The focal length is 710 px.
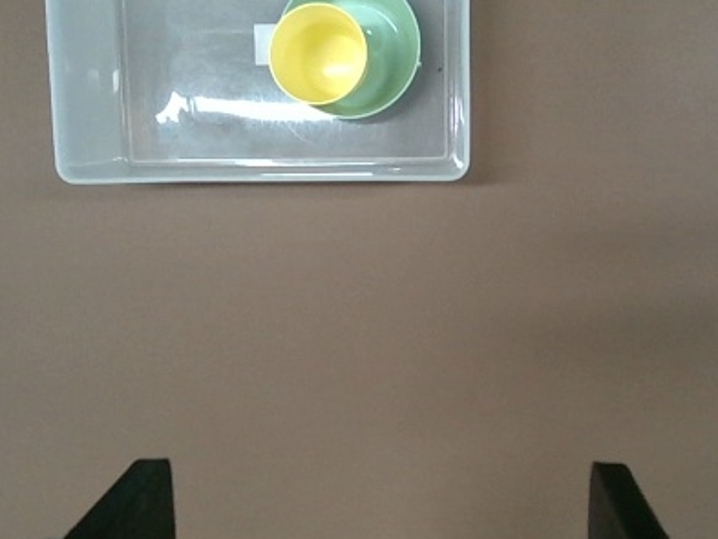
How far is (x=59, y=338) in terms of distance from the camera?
693 mm

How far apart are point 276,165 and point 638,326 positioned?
0.360 meters

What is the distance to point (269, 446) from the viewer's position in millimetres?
688

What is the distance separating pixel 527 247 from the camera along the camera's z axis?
2.069 feet

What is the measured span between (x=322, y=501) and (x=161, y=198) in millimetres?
322

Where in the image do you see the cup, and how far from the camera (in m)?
(318,55), 0.554 m

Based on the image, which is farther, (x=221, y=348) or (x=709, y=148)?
(x=221, y=348)

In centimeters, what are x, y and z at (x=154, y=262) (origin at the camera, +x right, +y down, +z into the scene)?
(-18.7, -0.7, 67.1)

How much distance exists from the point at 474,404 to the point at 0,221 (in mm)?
469

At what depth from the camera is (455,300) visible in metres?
0.646

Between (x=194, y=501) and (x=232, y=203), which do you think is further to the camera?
(x=194, y=501)

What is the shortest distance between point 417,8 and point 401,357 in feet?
1.031

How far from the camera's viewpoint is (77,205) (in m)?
0.670

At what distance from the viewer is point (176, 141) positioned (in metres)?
0.651

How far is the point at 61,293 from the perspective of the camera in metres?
0.686

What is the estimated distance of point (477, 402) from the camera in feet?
2.161

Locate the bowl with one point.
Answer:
(390, 21)

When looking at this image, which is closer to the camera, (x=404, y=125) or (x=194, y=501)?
(x=404, y=125)

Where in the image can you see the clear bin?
(84, 30)

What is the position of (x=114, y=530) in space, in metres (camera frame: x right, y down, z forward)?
(-0.043, 0.046, 0.130)
